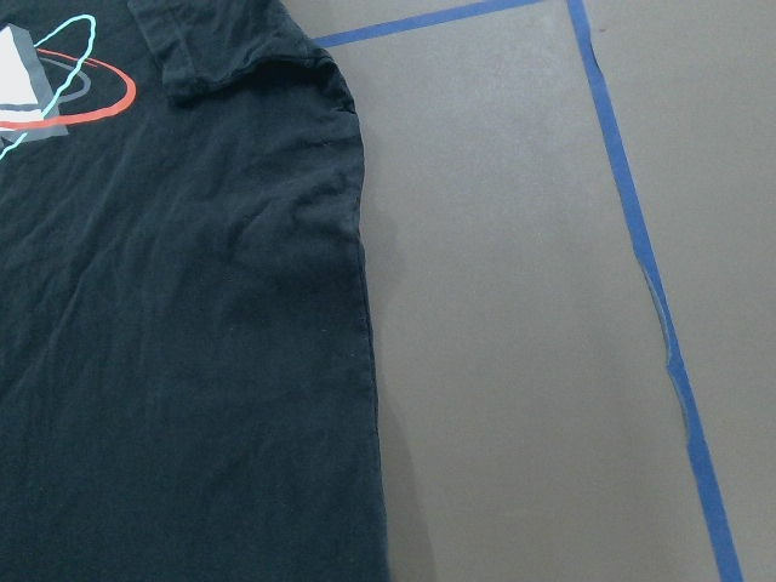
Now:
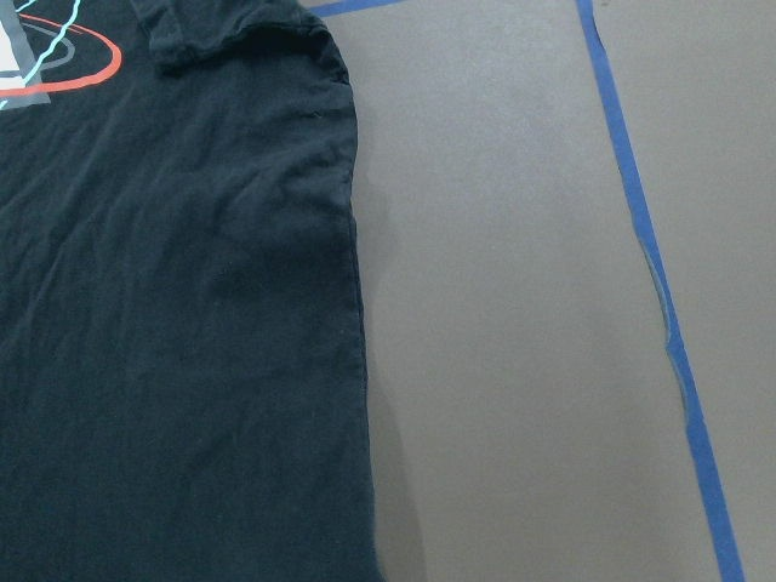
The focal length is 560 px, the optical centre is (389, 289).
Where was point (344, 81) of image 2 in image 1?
[351, 111]
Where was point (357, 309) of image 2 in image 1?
[366, 333]
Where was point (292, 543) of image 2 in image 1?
[309, 561]
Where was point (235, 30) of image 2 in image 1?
[245, 63]
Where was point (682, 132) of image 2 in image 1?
[679, 155]
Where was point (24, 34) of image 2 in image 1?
[42, 68]
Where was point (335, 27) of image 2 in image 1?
[341, 57]
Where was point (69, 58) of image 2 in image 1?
[86, 91]
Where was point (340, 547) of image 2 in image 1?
[354, 564]
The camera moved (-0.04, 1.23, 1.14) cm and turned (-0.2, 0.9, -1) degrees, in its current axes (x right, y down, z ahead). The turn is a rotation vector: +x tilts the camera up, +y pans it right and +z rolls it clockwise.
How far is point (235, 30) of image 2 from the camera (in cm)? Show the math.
In image 1: (245, 63)
Lens distortion: small
Corrected for the turn = (245, 63) rotated by (0.2, -0.9, 1) degrees = (239, 57)
Disparity in y = 57 - 30 = 27 px
Pixels from centre = 57 - 289 = -232 px
Depth = (focal length * move down - pixels from centre * move ahead) / disparity = (560 * 1.23 - (-232) * 1.14) / 27 = (688.8 - (-264.48)) / 27 = 953.28 / 27 = 35.3 cm
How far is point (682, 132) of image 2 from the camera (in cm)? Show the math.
In image 1: (679, 155)
Lens distortion: small
Corrected for the turn = (679, 155) rotated by (0.2, -0.9, 1) degrees = (670, 159)
Disparity in y = 159 - 132 = 27 px
Pixels from centre = 159 - 289 = -130 px
Depth = (focal length * move down - pixels from centre * move ahead) / disparity = (560 * 1.23 - (-130) * 1.14) / 27 = (688.8 - (-148.2)) / 27 = 837 / 27 = 31.0 cm
